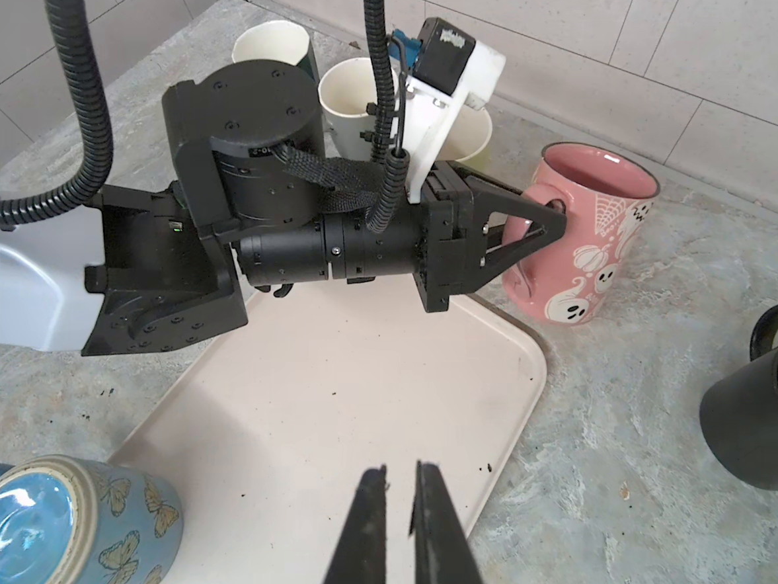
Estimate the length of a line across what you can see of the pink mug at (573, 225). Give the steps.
Real size ≈ 13.4 cm
Edge pixels: (529, 314), (610, 152)
Size in the image = √((610 − 529)² + (314 − 152)²) = 181 px
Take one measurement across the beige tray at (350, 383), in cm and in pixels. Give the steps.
Real size ≈ 33.3 cm
Edge pixels: (126, 440), (516, 440)
Size in the image = 516 − 126 = 390 px
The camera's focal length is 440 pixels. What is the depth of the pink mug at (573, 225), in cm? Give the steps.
Depth = focal length × real size / size in the image = 440 × 13.4 / 181 = 32.6 cm
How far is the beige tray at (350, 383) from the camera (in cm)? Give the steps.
Depth = focal length × real size / size in the image = 440 × 33.3 / 390 = 37.6 cm
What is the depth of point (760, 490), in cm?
33.9
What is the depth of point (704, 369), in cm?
38.5
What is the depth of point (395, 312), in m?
0.429
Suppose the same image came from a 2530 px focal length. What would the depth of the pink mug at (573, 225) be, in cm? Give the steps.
Depth = focal length × real size / size in the image = 2530 × 13.4 / 181 = 187.3 cm
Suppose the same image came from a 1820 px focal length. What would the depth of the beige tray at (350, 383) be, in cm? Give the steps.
Depth = focal length × real size / size in the image = 1820 × 33.3 / 390 = 155.4 cm
